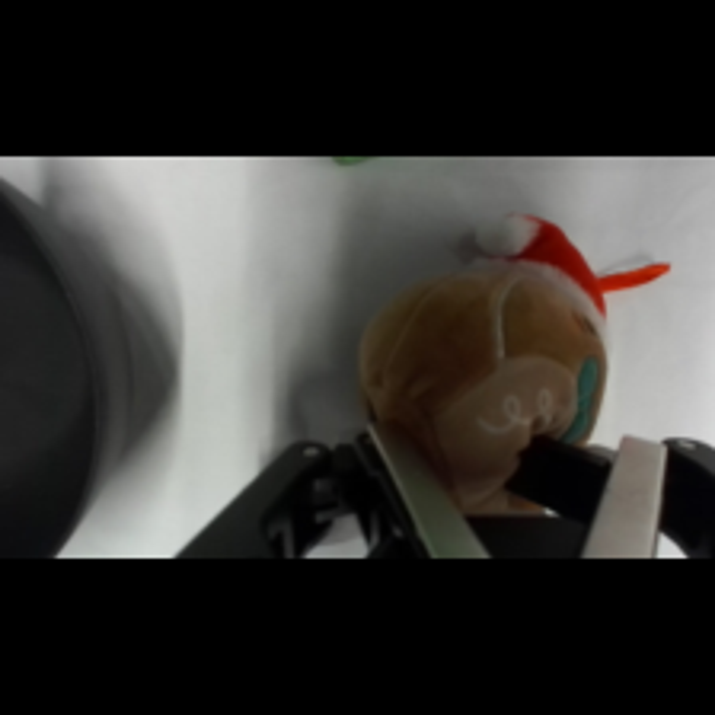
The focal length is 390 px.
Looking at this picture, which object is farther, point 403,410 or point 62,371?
point 62,371

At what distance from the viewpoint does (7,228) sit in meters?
0.16

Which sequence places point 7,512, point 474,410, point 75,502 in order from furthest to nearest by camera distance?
1. point 7,512
2. point 75,502
3. point 474,410

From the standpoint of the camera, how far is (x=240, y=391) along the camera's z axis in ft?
0.59

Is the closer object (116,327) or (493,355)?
(493,355)

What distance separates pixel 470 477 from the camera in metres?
0.11

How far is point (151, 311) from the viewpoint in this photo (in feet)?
0.57

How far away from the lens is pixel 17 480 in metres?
0.18

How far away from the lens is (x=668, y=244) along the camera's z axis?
0.18m

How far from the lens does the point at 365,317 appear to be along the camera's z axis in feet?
0.58

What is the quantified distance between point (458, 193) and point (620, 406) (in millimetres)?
129

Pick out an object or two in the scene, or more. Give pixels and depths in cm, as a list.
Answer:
- large dark round bowl (65, 368): 17.7 cm
- potato (480, 375): 10.7 cm

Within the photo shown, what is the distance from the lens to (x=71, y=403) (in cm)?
17.9

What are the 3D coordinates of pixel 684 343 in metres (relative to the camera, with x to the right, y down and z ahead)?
(0.156, -0.009, 0.184)

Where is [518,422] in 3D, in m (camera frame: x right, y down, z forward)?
(0.044, 0.017, 0.106)

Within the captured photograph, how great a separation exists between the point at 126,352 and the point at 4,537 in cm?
9.2

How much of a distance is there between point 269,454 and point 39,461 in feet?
0.35
